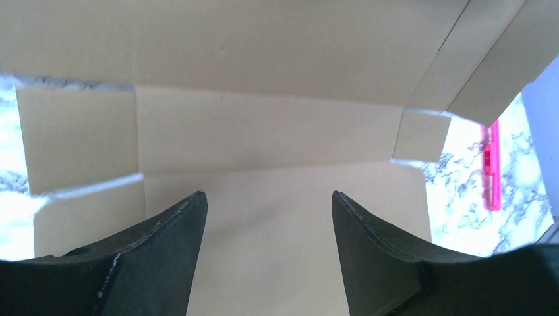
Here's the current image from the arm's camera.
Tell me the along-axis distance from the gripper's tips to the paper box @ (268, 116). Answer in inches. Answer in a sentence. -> Projected onto the approach axis, the distance from the fingertips to the paper box @ (268, 116) comes to 3.3 inches.
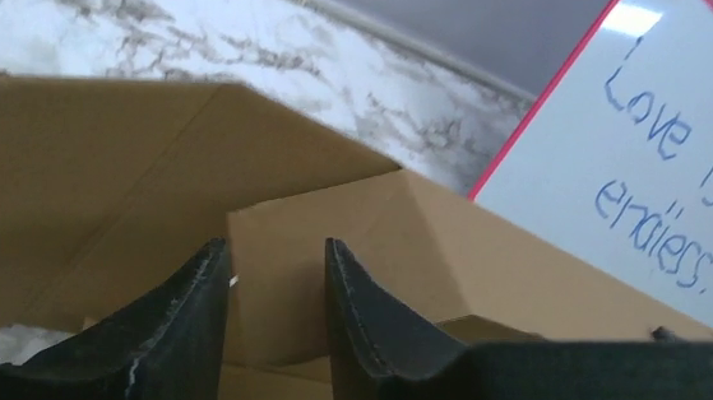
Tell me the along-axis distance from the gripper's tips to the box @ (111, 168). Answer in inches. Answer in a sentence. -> Projected onto the approach axis, the distance from the fingertips to the box @ (111, 168) comes to 0.6 inches.
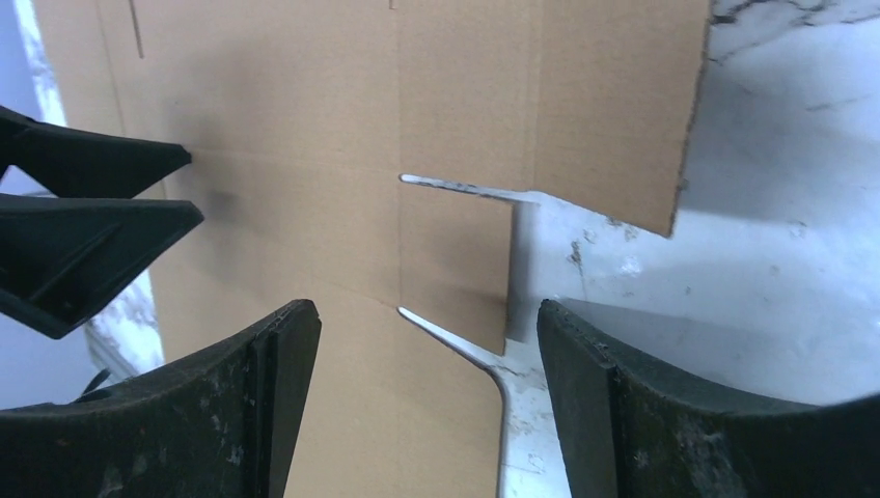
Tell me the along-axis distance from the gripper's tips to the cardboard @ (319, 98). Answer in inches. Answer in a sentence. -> Projected onto the approach axis, the distance from the fingertips to the cardboard @ (319, 98) comes to 4.1 inches.
